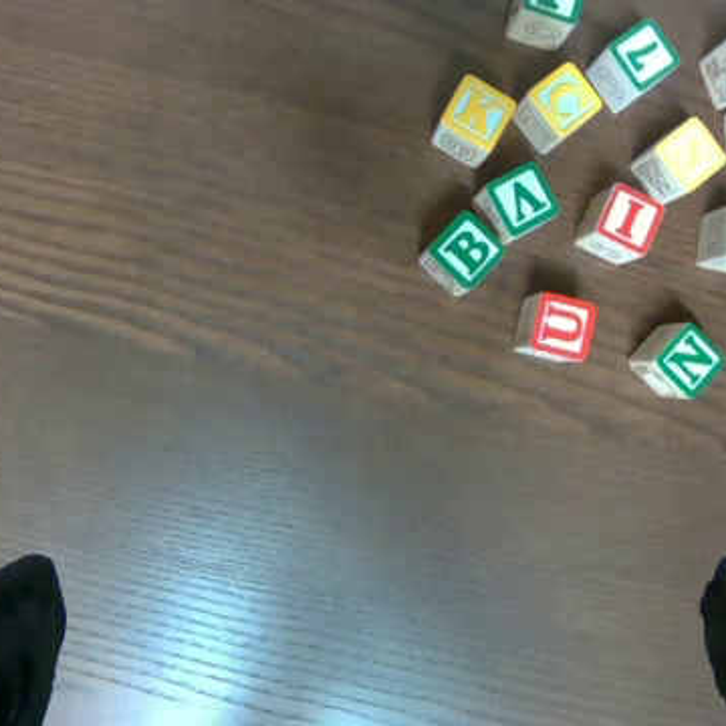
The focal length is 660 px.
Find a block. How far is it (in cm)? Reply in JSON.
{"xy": [684, 160], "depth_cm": 34.0}
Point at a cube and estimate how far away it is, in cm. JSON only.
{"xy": [636, 63], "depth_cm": 33.8}
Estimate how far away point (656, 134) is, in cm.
37.0
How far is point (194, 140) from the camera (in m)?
0.347
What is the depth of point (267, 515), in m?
0.348
